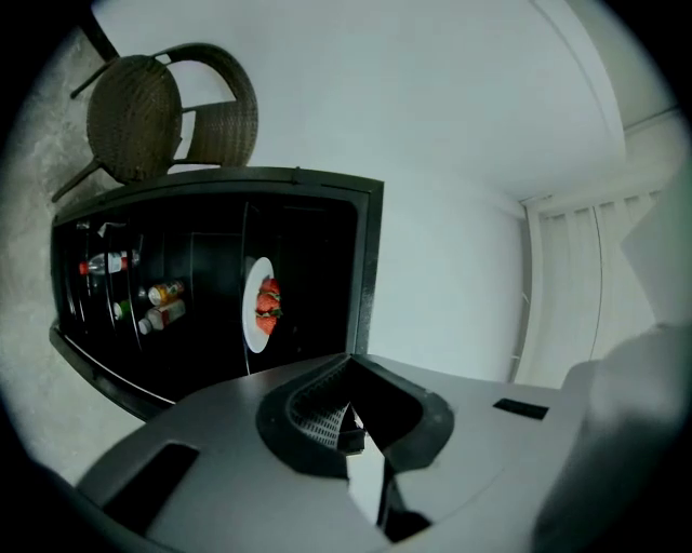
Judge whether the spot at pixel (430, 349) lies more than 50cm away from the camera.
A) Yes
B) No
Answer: A) Yes
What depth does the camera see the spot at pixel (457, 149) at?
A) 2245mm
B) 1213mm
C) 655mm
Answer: C) 655mm
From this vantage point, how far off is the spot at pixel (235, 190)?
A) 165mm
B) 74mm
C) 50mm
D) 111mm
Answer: A) 165mm
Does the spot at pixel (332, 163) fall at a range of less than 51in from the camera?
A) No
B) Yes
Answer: B) Yes
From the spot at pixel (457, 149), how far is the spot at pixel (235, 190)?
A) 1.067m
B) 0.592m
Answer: A) 1.067m
